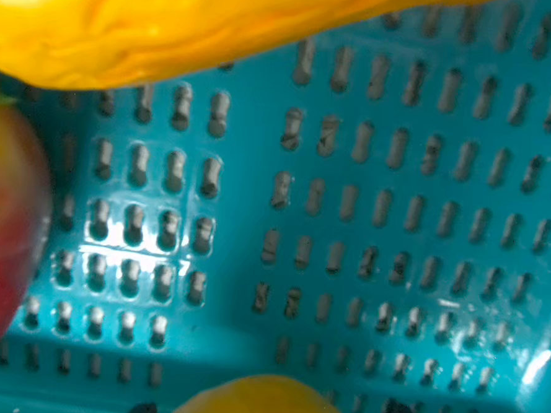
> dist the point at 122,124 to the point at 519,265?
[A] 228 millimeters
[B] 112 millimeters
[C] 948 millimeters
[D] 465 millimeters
B
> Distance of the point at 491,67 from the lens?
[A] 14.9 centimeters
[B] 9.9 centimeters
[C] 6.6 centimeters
B
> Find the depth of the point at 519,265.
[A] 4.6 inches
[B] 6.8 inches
A
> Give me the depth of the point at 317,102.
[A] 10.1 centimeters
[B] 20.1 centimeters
A
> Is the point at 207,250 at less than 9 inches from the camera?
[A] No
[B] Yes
B
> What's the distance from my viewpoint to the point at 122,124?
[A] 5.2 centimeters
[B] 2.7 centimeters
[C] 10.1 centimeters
C
